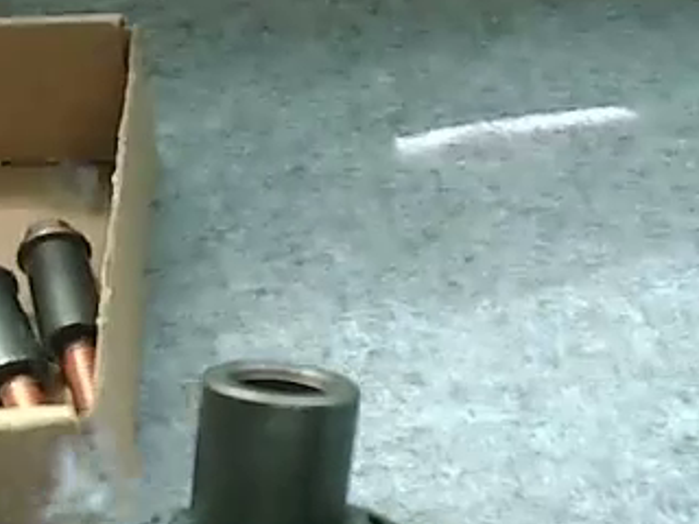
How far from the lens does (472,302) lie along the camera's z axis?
0.283 m

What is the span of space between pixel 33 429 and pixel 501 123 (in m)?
0.211

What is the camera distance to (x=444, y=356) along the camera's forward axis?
0.878ft

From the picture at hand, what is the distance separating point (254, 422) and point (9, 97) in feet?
0.771

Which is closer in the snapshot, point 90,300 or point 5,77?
point 90,300

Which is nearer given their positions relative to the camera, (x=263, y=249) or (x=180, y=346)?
(x=180, y=346)

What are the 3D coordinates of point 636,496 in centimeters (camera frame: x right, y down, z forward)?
(6.9, 5.6, 23.6)

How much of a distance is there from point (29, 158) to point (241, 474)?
0.243 m

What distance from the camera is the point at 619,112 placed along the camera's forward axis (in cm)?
35.2

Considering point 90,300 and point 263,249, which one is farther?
point 263,249

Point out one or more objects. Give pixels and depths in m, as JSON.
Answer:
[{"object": "black sleeve", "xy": [276, 459], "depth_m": 0.103}]

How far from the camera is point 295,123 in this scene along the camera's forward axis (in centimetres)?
34.7

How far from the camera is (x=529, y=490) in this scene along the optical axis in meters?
0.237

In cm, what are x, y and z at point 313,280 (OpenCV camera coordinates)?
(-1.1, 0.5, 28.9)

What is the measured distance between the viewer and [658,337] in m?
0.274

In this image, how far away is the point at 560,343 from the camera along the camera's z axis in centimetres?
27.2

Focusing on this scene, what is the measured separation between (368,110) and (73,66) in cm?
10.4

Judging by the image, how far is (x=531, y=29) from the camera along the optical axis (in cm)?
39.1
